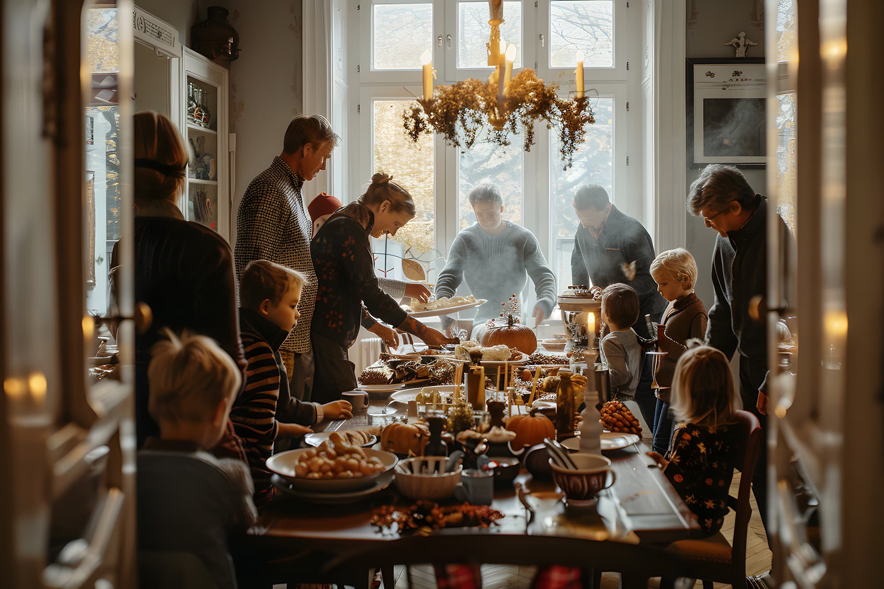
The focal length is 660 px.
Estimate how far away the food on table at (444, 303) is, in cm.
312.5
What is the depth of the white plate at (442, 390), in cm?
218.6
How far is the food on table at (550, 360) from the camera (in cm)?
272.3
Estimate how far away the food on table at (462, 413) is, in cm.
156.5
